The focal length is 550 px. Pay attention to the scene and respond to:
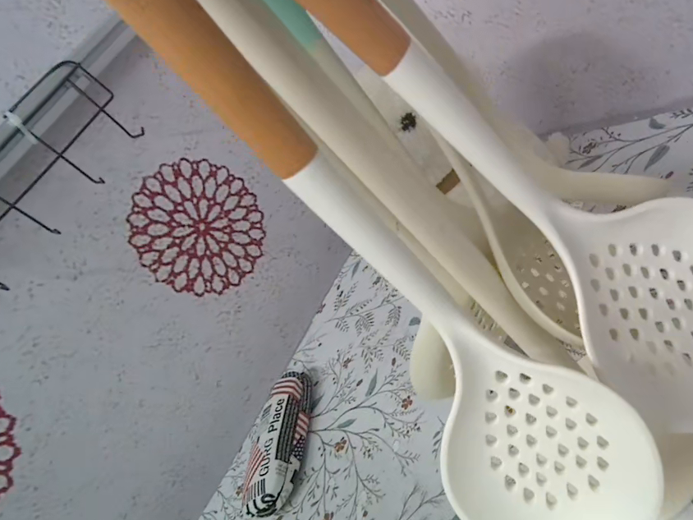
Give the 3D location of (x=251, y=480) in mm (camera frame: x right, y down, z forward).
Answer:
(-90, 216, 612)

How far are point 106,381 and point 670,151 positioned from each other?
0.689 m

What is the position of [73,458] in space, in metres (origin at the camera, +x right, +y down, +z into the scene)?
(-0.299, 0.218, 0.741)

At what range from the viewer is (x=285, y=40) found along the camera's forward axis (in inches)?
7.69

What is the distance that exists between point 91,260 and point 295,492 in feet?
1.175

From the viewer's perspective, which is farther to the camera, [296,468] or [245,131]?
[296,468]

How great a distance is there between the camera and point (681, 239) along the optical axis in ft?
0.796

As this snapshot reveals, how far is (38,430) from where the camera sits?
725mm

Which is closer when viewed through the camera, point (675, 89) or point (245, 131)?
point (245, 131)

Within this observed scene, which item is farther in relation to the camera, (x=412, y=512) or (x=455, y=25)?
(x=455, y=25)

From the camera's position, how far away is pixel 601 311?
0.242 m

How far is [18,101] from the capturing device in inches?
28.35

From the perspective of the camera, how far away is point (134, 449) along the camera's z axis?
0.773m

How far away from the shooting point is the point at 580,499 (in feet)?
0.821

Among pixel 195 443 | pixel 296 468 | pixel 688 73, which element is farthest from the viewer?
pixel 195 443

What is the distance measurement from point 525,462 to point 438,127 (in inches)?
6.38

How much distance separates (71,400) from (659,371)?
2.249 ft

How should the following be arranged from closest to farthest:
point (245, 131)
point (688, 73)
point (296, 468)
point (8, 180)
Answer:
point (245, 131), point (688, 73), point (296, 468), point (8, 180)

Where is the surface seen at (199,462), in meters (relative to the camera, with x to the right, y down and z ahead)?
(-0.183, 0.256, 0.810)

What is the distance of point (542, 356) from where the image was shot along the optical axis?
0.804ft

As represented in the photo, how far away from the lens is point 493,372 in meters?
0.256

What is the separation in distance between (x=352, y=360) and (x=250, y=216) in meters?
0.285

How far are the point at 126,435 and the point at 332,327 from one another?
272 millimetres
